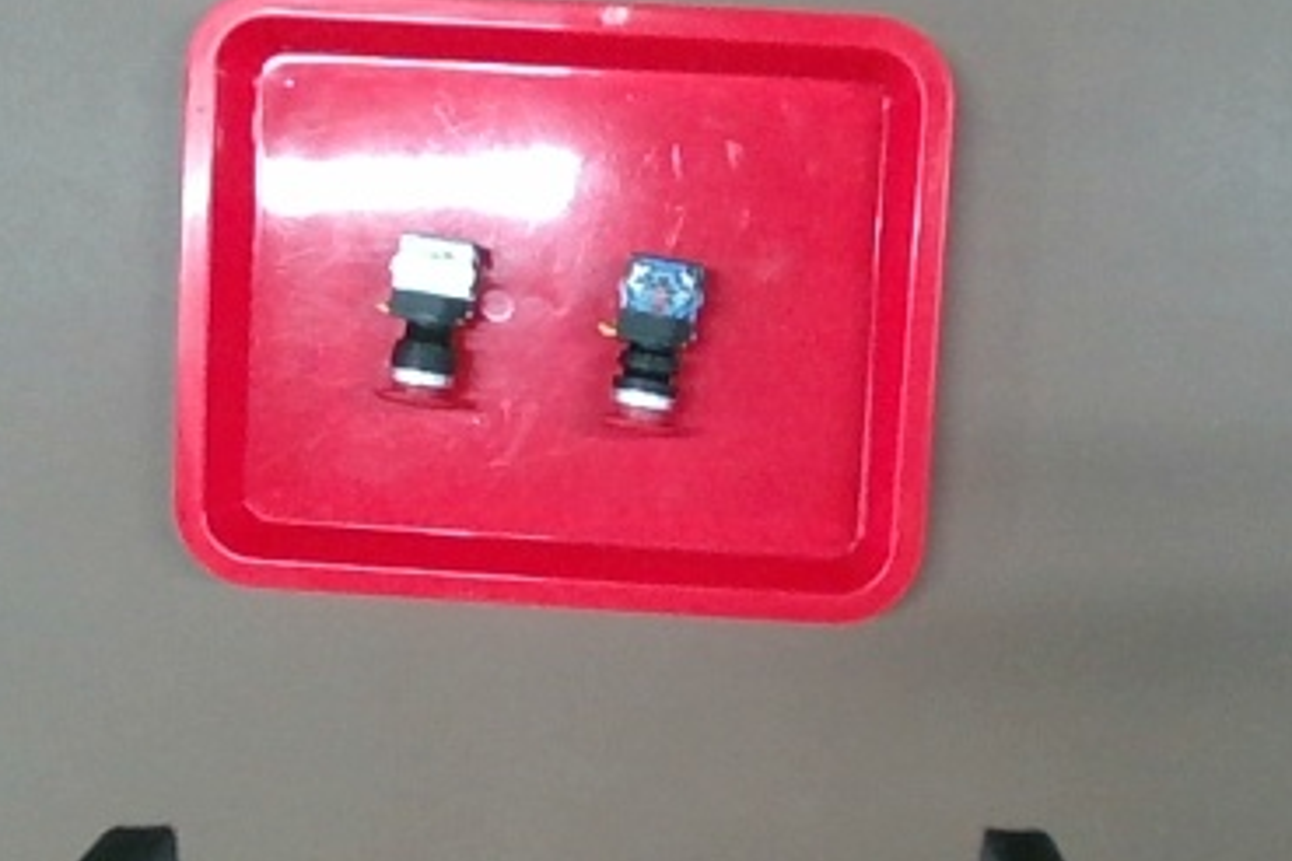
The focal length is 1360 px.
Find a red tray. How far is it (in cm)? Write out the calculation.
Position in the image: (572, 138)
Edge pixels: (184, 286), (936, 322)
Apparent size = √((936 - 184)² + (322 - 286)²) = 753 px
Physical size ≈ 33.1 cm
Distance from the camera = focal length × physical size / apparent size = 1360 × 33.1 / 753 = 59.8 cm
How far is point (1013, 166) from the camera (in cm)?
61.4
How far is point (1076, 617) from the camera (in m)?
0.63
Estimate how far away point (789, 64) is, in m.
0.60
